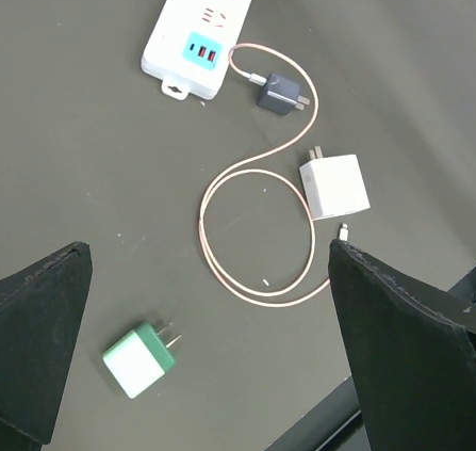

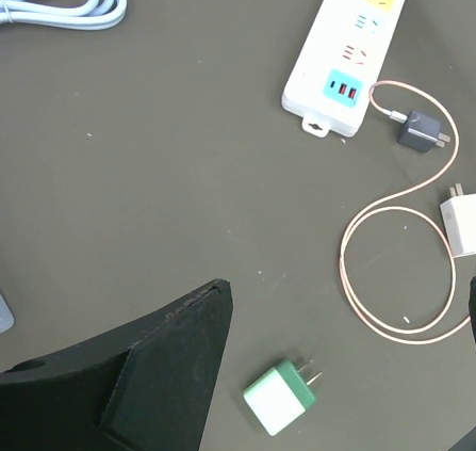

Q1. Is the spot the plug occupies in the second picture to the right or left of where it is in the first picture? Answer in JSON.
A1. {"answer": "right"}

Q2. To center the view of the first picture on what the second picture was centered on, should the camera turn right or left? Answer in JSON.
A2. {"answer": "left"}

